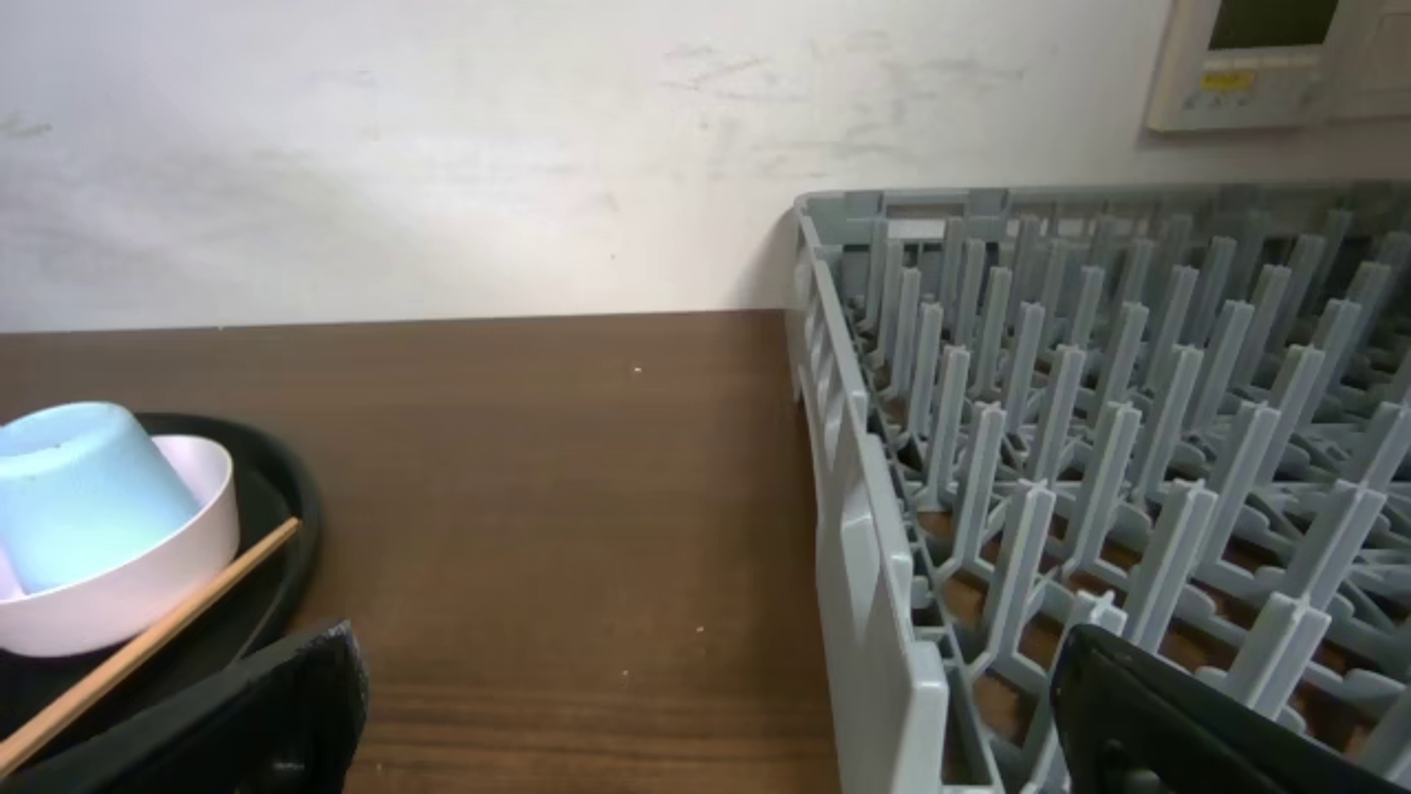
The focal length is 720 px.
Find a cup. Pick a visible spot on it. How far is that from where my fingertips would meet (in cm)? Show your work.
Where the fingertips would meet: pixel (697, 657), depth ≈ 9.5 cm
Cup: pixel (95, 497), depth ≈ 30.5 cm
Ahead = object depth - fingertip depth = 30.5 - 9.5 = 21.0 cm
Right of the fingertips ≈ -25.9 cm
Down from the fingertips ≈ 1.0 cm
Distance = sqrt(ahead^2 + right^2 + down^2) = sqrt(21.0^2 + (-25.9)^2 + 1.0^2) = 33.4 cm
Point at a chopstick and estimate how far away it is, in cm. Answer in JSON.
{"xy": [84, 693], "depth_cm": 28.2}
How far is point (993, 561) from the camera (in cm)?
33.6
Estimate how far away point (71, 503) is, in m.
0.300
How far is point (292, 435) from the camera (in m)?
0.476
